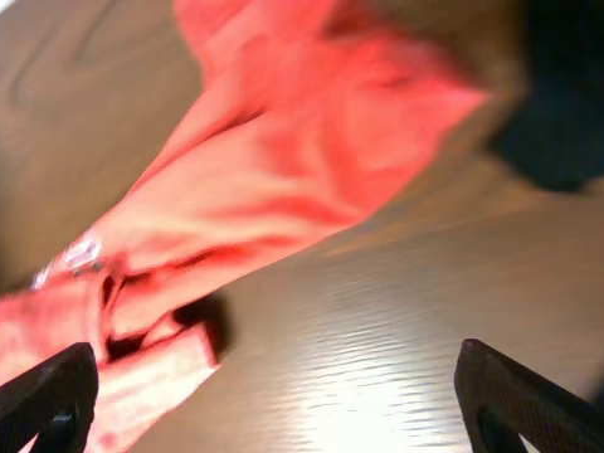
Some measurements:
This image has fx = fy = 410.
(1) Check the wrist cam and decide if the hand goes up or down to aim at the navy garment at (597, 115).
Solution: It's up.
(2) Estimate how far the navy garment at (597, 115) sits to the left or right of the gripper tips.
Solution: For the navy garment at (597, 115): 0.168 metres to the right.
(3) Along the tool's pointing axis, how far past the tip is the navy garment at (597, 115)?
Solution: Around 0.145 metres to go.
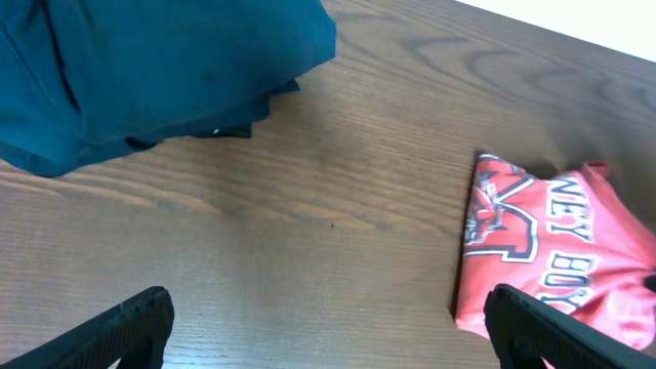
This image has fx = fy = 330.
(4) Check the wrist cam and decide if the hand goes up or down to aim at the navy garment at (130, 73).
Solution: It's up.
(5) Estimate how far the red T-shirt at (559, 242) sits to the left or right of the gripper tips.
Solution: For the red T-shirt: 0.245 metres to the right.
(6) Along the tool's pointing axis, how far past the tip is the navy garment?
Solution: Around 0.159 metres to go.
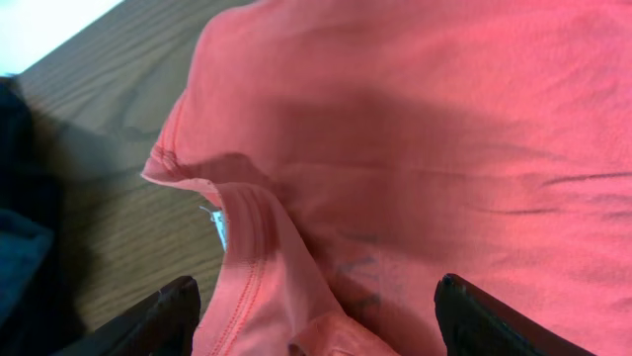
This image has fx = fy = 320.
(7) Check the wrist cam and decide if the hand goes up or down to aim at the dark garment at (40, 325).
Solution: It's down.
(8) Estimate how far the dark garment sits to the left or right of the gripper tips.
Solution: For the dark garment: 0.168 metres to the left.
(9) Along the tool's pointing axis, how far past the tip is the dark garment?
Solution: Around 0.063 metres to go.
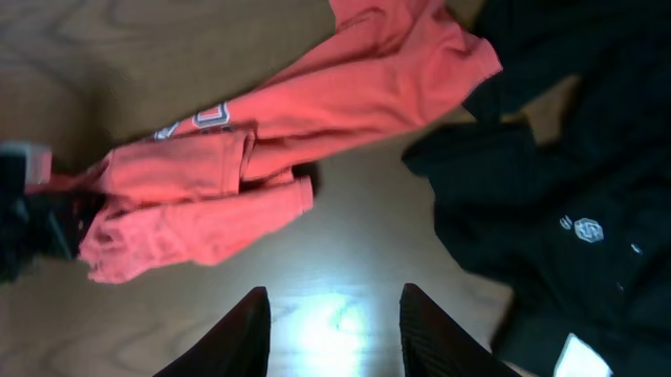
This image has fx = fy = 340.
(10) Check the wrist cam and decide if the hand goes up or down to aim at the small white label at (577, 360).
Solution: It's down.
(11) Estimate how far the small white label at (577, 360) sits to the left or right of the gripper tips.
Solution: For the small white label at (577, 360): 0.283 metres to the right.
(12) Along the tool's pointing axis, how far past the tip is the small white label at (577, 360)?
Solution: Around 0.202 metres to go.
